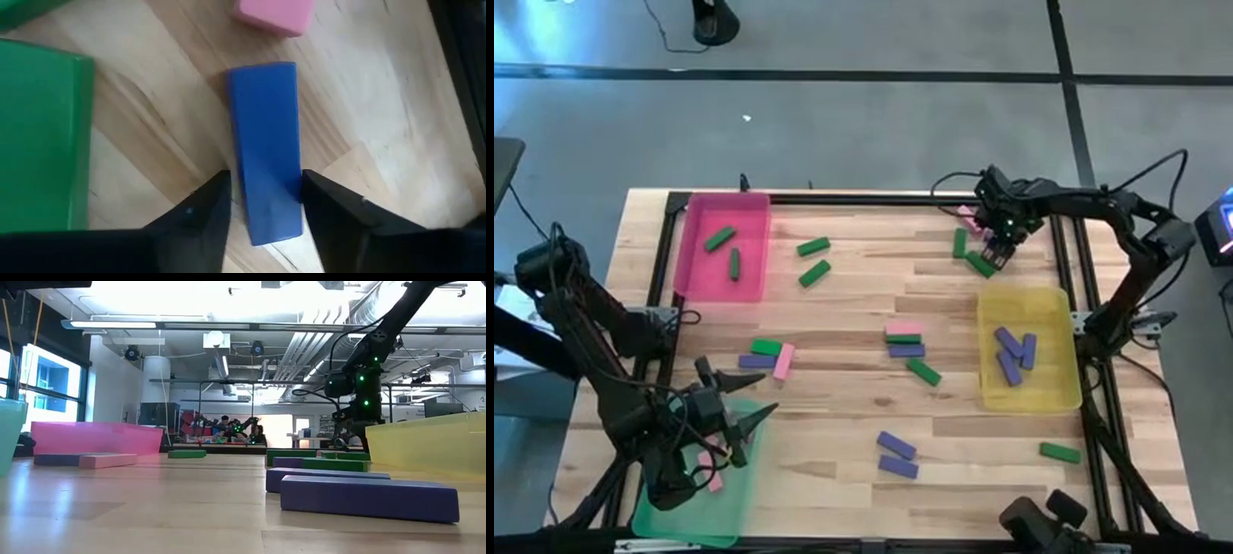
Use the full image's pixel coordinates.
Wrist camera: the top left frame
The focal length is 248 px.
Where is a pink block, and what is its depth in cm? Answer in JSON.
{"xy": [275, 15], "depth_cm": 9.0}
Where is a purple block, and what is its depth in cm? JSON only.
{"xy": [264, 152], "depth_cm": 9.5}
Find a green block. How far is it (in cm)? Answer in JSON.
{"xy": [42, 129], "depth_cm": 7.8}
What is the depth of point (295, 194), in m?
0.102
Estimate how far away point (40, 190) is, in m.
0.082
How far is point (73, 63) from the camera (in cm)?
7.6
